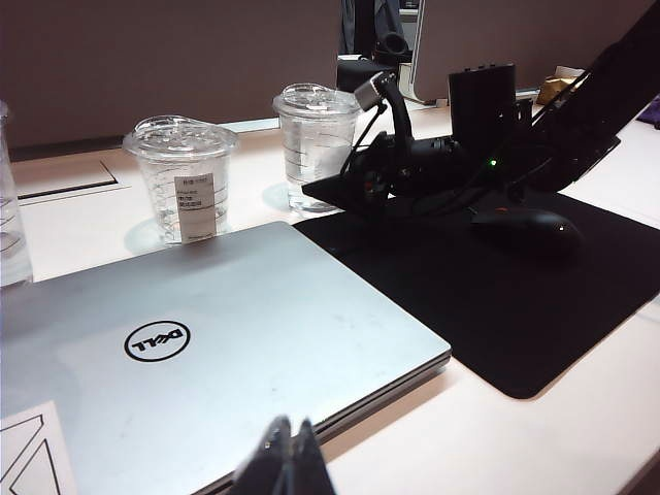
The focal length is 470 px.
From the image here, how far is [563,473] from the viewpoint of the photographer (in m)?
0.259

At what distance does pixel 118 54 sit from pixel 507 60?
0.825 meters

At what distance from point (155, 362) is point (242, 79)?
561mm

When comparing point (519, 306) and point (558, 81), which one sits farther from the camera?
point (558, 81)

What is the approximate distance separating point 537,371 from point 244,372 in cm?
19.9

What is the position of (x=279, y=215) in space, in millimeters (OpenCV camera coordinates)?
(-66, -38, 525)

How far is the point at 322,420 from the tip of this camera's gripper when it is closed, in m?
0.176

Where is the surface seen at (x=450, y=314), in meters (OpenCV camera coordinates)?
(0.089, 0.052, 0.374)

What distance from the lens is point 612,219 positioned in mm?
555

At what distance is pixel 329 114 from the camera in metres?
0.461

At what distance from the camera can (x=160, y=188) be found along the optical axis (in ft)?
1.299

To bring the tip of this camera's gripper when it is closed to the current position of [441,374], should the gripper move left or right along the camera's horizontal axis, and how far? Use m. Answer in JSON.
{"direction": "right", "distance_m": 0.080}

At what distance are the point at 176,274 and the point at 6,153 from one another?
143 millimetres

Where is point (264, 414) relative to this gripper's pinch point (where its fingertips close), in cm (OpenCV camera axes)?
(-3.2, 5.5, 16.8)

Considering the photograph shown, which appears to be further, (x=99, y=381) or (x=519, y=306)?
(x=519, y=306)

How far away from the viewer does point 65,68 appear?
1.954 ft

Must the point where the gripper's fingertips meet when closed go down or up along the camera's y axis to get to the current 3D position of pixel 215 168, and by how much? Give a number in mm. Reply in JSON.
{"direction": "up", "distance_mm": 106}

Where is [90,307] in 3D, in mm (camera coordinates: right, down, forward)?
(-178, 42, 338)

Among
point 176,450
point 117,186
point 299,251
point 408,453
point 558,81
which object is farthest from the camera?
point 558,81

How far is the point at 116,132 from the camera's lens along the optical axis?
670 mm

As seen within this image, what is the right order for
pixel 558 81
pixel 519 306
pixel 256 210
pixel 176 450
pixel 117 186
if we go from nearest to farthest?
pixel 176 450 < pixel 519 306 < pixel 256 210 < pixel 117 186 < pixel 558 81

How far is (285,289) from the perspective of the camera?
369 mm

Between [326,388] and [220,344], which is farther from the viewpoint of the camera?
[220,344]

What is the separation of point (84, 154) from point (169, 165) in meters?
0.362

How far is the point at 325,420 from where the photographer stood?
262 mm

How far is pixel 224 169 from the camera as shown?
1.359ft

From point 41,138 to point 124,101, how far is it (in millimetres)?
116
